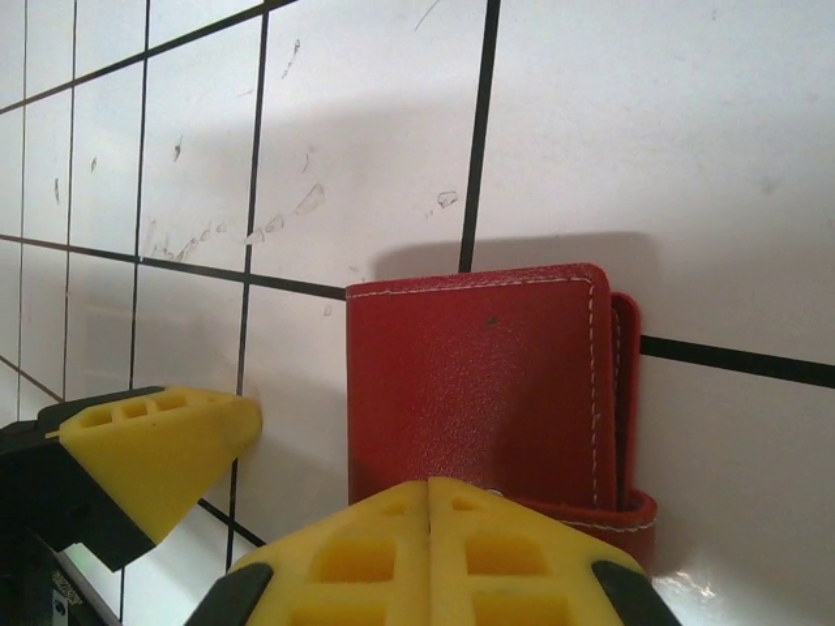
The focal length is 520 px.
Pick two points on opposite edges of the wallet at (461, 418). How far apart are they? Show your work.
Real span: about 7.1 cm
Edges: (347, 420), (635, 416)
Span in pixels = sqrt((635 - 347)^2 + (420 - 416)^2) = 288 px
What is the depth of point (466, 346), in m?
0.115
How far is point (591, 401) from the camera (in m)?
0.099
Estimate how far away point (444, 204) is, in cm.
13.9
